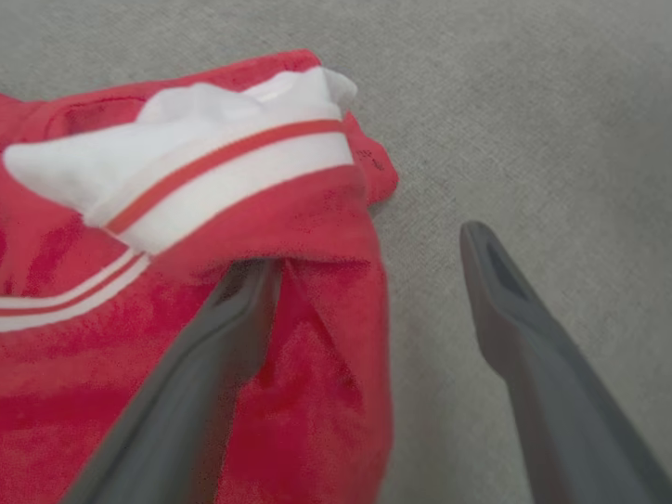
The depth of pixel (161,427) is 6.8 cm.
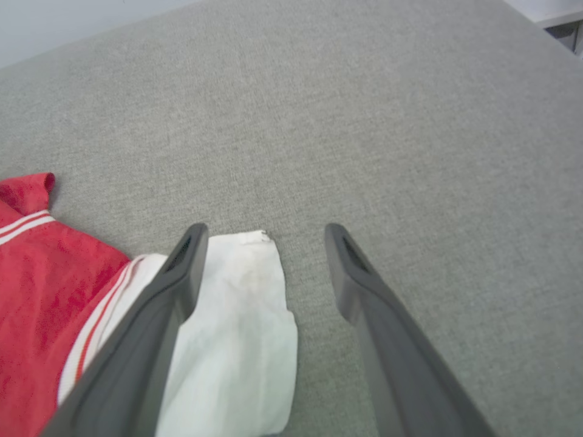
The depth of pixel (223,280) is 15.1 cm.
